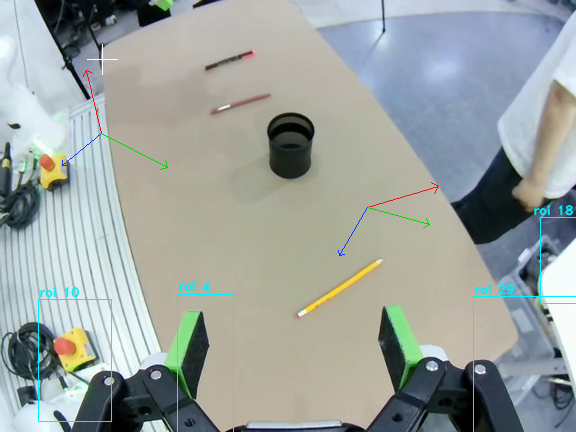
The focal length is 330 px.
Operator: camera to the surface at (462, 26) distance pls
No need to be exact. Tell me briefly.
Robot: About 236 cm.
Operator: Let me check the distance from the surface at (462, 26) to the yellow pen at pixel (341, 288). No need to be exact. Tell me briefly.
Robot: Looks like 307 cm.
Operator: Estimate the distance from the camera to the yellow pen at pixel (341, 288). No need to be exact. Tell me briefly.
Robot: Approximately 54 cm.
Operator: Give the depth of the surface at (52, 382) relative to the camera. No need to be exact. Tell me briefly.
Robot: 56 cm, roughly.
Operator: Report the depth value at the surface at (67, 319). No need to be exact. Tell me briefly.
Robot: About 64 cm from the camera.
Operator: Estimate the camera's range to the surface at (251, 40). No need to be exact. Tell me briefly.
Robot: The camera is 79 cm from the surface at (251, 40).
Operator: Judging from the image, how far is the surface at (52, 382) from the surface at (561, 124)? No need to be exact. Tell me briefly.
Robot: Roughly 131 cm.
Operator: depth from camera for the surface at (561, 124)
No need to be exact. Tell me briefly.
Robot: Close to 53 cm.
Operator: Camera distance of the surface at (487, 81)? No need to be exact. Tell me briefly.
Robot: It's about 206 cm away.
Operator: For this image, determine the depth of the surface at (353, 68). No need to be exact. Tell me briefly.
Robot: I'd estimate 205 cm.
